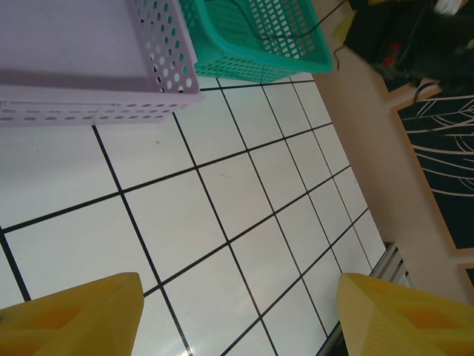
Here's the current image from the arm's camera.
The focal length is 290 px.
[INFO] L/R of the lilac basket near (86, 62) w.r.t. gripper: Left.
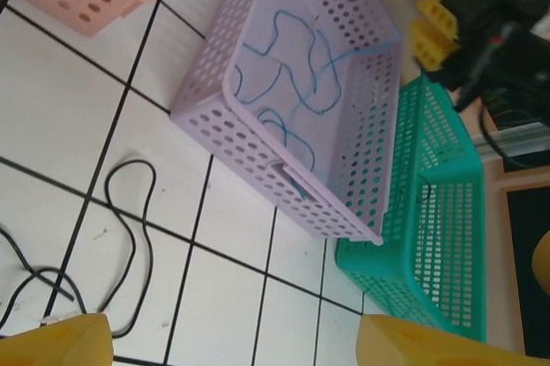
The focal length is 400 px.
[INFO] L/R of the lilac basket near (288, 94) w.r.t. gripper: Right.
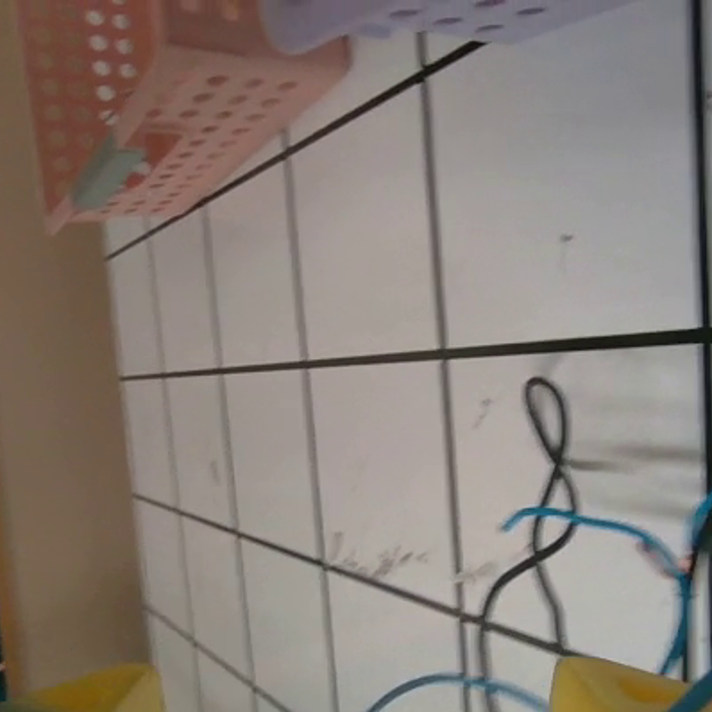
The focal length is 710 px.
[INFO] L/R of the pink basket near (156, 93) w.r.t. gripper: Left.
